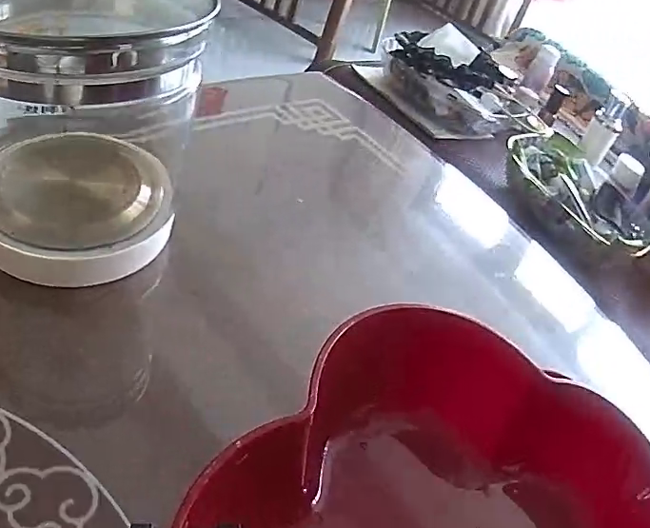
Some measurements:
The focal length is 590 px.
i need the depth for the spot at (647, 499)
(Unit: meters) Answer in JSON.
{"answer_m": 0.17}
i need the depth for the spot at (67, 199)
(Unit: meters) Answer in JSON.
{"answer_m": 0.32}
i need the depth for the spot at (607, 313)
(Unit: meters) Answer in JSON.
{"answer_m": 0.67}
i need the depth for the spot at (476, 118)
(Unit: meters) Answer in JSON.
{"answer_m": 0.84}
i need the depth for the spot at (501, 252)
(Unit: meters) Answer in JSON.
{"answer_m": 0.55}
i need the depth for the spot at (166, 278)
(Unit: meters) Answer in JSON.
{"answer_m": 0.38}
